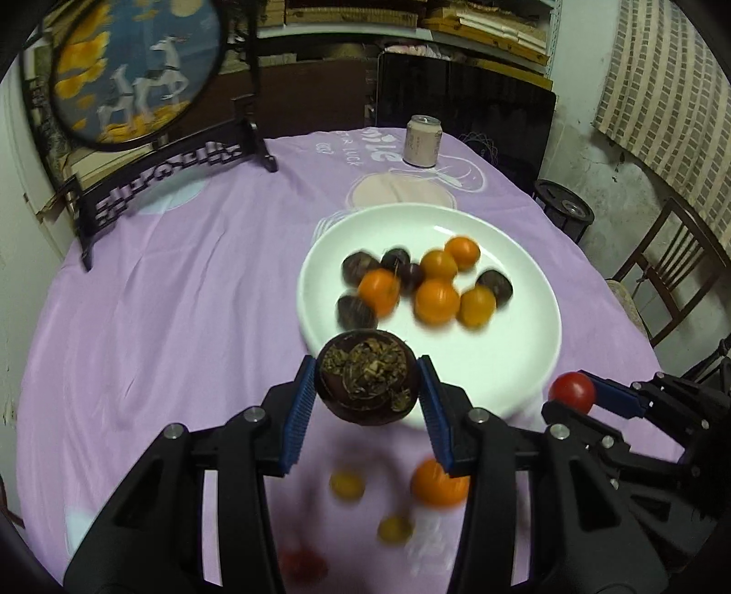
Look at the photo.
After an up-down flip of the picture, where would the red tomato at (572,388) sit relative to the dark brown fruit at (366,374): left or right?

right

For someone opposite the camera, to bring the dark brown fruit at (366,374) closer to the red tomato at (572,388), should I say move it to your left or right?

left

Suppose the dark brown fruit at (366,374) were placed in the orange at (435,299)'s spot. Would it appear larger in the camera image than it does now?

no

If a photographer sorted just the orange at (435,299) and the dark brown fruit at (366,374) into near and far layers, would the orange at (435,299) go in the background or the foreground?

the background

